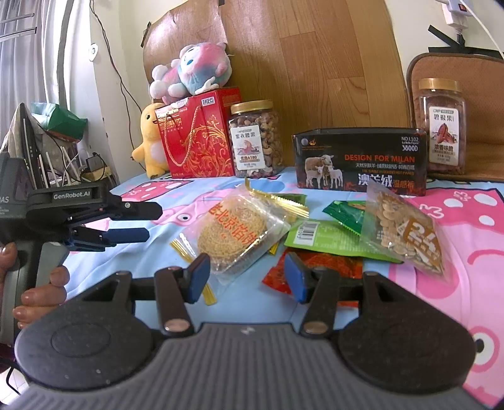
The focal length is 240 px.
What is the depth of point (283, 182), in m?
0.421
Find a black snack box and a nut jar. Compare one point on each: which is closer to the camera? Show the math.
Black snack box: at (338, 158), depth ≈ 32.0 cm
Nut jar: at (254, 136), depth ≈ 45.9 cm
Depths: 32.0 < 45.9
Closer: black snack box
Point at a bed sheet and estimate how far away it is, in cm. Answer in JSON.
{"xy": [445, 202], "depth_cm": 22.3}
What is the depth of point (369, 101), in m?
0.437
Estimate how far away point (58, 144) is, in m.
0.687
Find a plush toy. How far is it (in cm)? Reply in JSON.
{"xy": [203, 66], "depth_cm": 47.9}
